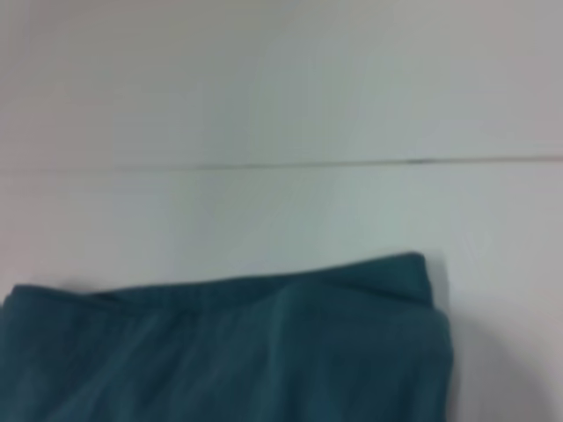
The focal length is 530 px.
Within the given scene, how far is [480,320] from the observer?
249mm

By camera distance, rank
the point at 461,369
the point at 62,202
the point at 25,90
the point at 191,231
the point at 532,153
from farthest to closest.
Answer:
the point at 25,90 > the point at 62,202 > the point at 191,231 > the point at 532,153 > the point at 461,369

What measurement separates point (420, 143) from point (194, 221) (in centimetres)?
14.9

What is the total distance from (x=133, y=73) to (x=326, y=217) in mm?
254

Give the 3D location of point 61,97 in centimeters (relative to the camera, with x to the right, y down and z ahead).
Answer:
(-20.1, -10.4, 48.0)

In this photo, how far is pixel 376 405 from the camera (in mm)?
236

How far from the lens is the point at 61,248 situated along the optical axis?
0.366m

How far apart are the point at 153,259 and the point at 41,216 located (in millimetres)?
114

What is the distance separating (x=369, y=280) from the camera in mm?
277

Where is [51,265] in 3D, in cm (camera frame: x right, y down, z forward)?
(-15.7, 3.5, 35.9)

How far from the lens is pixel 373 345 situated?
25.0cm

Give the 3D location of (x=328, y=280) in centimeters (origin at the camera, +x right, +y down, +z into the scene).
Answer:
(2.2, 3.6, 28.5)

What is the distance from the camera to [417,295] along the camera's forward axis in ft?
0.864

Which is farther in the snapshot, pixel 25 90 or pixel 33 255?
pixel 25 90

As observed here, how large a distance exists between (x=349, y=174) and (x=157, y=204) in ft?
0.434

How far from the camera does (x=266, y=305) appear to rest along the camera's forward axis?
0.948 feet

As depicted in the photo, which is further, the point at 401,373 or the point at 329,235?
the point at 329,235

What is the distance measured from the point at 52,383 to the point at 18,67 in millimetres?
367

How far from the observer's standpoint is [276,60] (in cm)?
41.4

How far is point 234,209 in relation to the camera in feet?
1.107

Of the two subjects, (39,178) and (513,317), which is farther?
(39,178)

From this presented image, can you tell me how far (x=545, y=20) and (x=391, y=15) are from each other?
107mm

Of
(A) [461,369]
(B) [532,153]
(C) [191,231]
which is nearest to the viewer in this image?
(A) [461,369]
